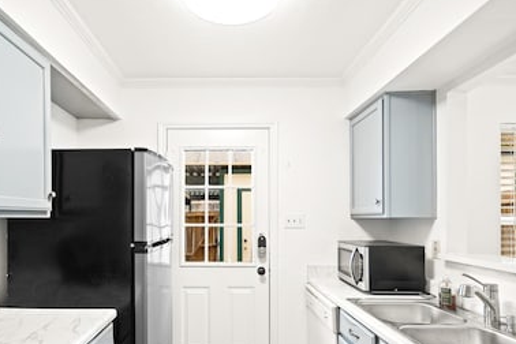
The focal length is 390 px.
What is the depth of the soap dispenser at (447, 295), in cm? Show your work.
Edges: (445, 276), (447, 310)
Physical span ≈ 17.9 cm
Apparent span = sqrt((447 - 445)^2 + (310 - 276)^2) = 34 px
Depth = focal length * physical span / apparent span = 390 * 17.9 / 34 = 205.3 cm
